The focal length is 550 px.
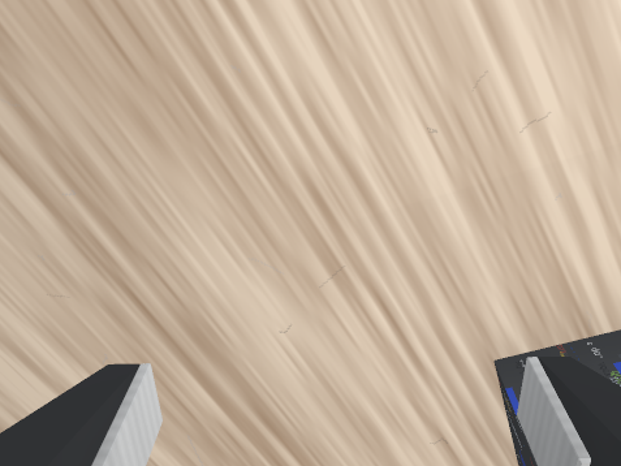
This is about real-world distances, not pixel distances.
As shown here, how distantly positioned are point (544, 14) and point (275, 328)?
16.5 centimetres

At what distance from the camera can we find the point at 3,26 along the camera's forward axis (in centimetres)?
20.4

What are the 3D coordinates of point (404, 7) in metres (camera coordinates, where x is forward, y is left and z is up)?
(0.194, -0.033, 0.078)

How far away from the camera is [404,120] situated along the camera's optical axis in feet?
0.689

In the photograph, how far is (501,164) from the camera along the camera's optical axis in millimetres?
215

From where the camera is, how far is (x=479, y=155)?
0.214 meters

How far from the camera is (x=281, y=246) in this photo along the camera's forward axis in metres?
0.234

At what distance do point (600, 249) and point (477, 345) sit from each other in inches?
2.67

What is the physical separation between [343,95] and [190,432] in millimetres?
184

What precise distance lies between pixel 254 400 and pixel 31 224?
0.127m

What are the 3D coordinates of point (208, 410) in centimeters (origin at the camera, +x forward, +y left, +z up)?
(27.4, 5.0, -8.8)

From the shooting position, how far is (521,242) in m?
0.229

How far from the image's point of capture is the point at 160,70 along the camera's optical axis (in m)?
0.207

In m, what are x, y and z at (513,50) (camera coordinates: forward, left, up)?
(0.198, -0.073, 0.065)

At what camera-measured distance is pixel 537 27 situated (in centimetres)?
19.4

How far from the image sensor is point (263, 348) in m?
0.256
